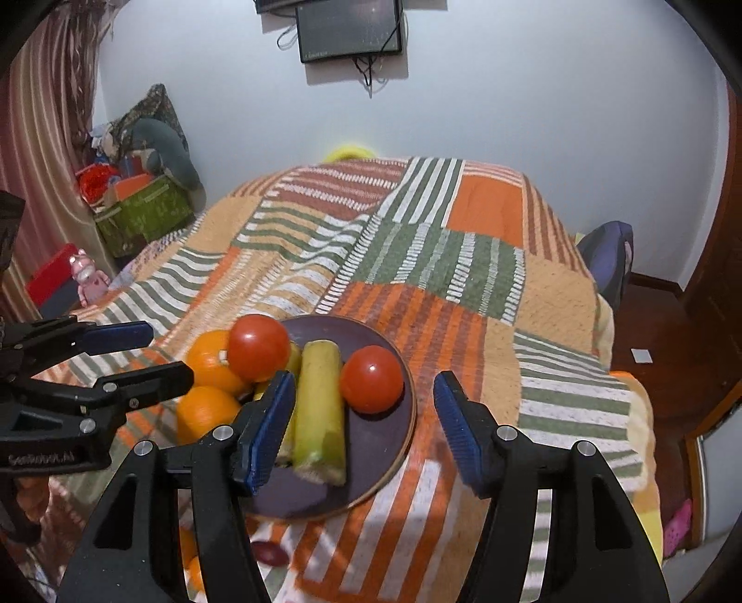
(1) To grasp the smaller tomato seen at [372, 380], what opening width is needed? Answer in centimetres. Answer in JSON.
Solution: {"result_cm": 4.6}
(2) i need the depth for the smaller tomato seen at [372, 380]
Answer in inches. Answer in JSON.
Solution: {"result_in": 7.5}
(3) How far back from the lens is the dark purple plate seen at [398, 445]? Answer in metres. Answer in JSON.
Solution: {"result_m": 0.176}
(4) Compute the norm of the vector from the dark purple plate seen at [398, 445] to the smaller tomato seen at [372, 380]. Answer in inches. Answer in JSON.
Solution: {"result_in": 1.9}
